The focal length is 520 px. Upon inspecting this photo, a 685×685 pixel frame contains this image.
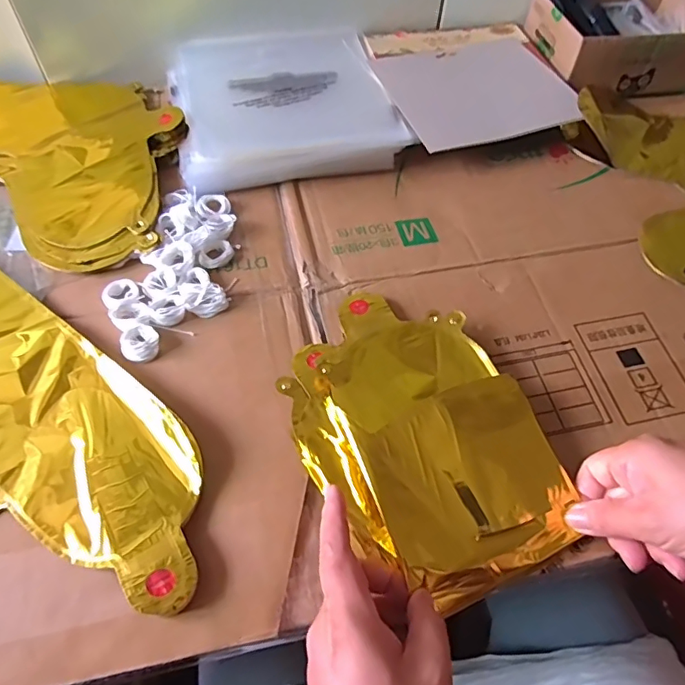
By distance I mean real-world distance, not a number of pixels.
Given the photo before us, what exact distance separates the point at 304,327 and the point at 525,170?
29.8 centimetres

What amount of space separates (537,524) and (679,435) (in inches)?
5.86

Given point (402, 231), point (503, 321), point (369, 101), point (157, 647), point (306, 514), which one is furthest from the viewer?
point (369, 101)

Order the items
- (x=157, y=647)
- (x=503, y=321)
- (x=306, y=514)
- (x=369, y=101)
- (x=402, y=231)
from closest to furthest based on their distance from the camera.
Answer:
(x=157, y=647), (x=306, y=514), (x=503, y=321), (x=402, y=231), (x=369, y=101)

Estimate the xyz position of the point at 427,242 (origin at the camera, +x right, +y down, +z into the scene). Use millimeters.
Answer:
(78, -91, 474)

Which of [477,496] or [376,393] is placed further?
[376,393]

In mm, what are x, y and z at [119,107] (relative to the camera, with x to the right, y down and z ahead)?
(-241, -254, 561)

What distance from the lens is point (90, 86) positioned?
23.10 inches

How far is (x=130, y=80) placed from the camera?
60.4 cm

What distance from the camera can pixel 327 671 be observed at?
0.251 metres

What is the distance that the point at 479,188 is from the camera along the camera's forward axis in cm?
51.7

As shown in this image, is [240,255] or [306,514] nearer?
[306,514]

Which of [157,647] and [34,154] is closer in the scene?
[157,647]

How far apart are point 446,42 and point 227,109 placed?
291 millimetres

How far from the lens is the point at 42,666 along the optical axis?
292mm

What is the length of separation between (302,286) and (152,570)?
0.788 ft

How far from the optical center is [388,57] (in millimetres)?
594

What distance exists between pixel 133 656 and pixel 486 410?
10.35 inches

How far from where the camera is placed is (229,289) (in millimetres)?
436

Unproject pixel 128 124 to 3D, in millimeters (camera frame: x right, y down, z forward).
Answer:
(-220, -224, 533)

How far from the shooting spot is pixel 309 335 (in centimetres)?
41.6

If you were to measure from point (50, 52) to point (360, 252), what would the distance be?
1.399 feet

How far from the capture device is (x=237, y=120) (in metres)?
0.515
